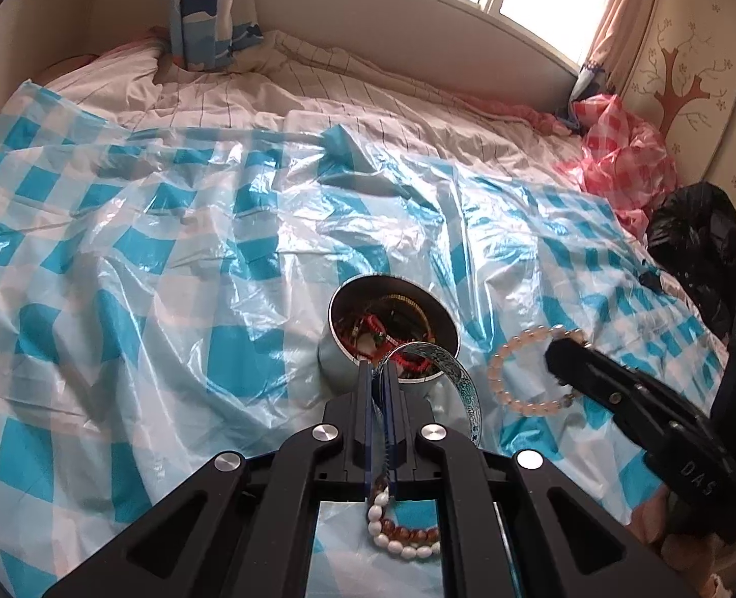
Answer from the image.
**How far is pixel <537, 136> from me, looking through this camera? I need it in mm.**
935 millimetres

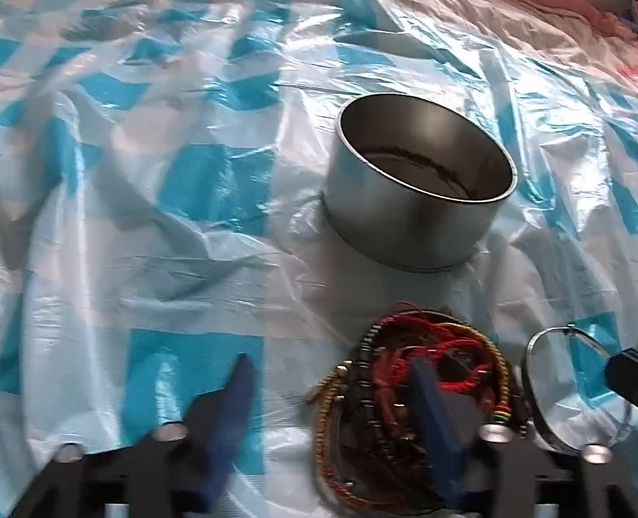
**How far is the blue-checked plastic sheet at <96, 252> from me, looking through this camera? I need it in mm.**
144 millimetres

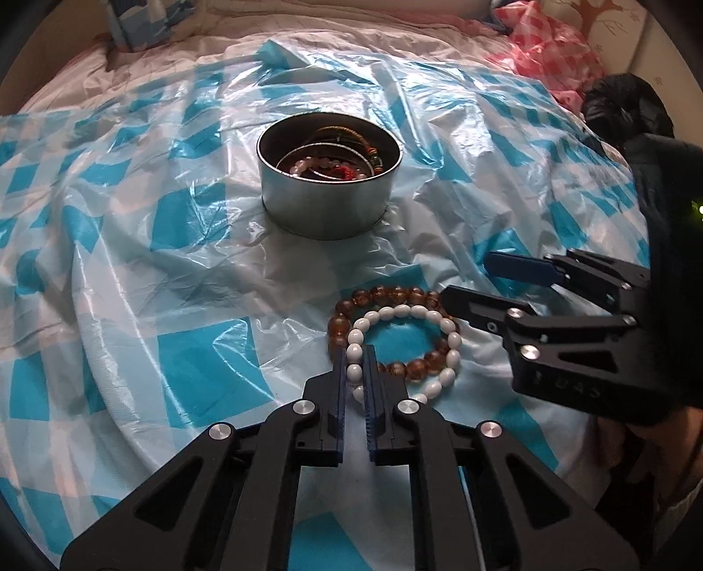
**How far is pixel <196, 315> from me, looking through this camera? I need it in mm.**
133 millimetres

